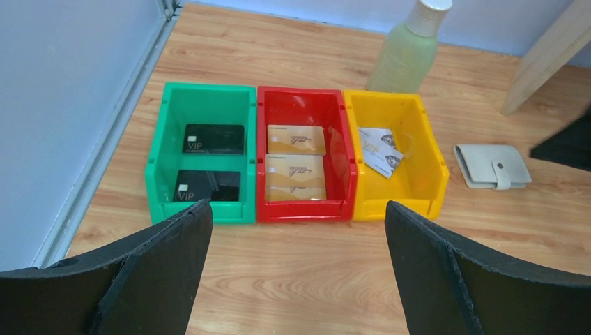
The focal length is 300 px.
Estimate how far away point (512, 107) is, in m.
0.547
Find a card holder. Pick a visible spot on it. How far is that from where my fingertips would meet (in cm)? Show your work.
Where the fingertips would meet: at (298, 205), depth ≈ 14.9 cm
Card holder: at (493, 167), depth ≈ 46.8 cm
Forward = object depth - fingertip depth = 46.8 - 14.9 = 31.9 cm
Right of the fingertips ≈ 30.3 cm
Down from the fingertips ≈ -2.2 cm
Total distance = √(forward² + right² + down²) = √(31.9² + 30.3² + (-2.2)²) = 44.1 cm
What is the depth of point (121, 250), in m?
0.082
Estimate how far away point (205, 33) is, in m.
0.577
